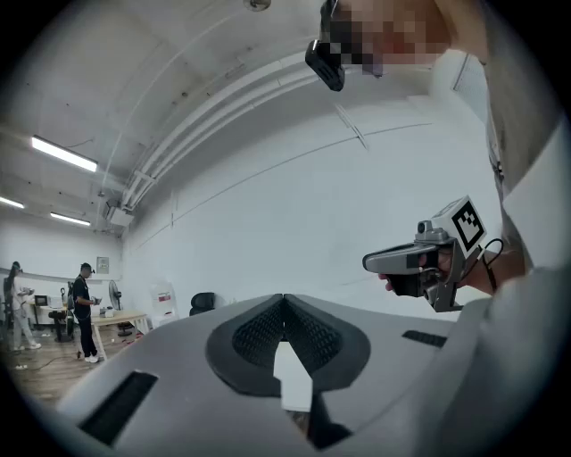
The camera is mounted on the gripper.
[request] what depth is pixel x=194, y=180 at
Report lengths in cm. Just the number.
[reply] 157.2
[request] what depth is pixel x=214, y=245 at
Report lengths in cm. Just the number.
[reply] 125.1
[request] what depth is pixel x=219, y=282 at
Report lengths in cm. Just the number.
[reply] 116.1
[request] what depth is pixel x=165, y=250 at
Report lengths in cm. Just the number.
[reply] 161.2
